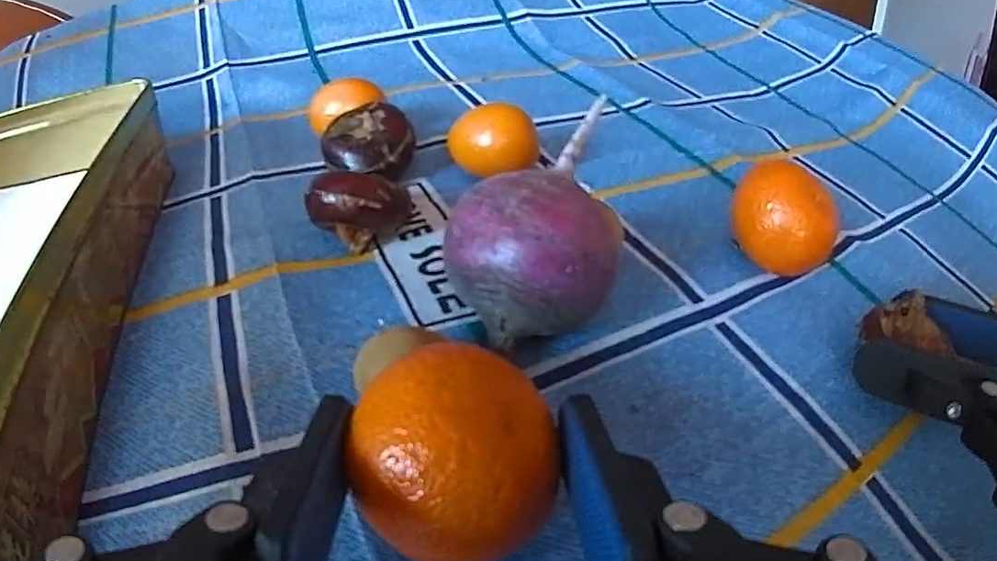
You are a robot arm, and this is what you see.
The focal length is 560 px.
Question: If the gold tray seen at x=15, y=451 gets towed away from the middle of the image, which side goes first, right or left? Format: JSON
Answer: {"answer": "left"}

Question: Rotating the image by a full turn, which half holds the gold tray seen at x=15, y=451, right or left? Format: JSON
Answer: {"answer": "left"}

